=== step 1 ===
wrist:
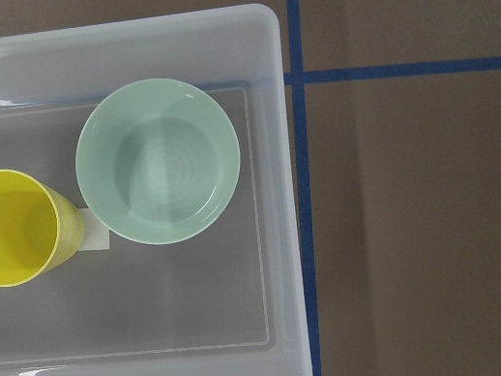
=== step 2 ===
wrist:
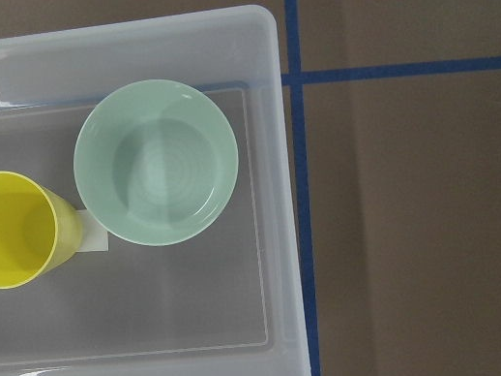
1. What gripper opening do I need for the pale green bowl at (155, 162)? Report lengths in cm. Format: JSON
{"result_cm": 12.0}
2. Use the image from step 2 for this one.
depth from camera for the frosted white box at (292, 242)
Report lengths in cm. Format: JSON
{"result_cm": 27.0}
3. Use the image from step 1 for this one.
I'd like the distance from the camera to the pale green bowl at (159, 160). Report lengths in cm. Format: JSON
{"result_cm": 36.6}
